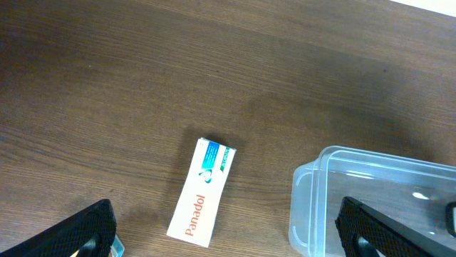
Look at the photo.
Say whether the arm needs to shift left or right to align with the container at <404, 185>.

In the photo, the container at <404, 185> is found to the right of the gripper.

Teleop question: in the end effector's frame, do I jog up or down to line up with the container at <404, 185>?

For pointing at the container at <404, 185>, the required vertical shift in gripper coordinates is down.

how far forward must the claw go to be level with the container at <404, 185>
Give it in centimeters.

The container at <404, 185> lies ahead of the gripper tips, along the gripper axis, by 20.8 cm.

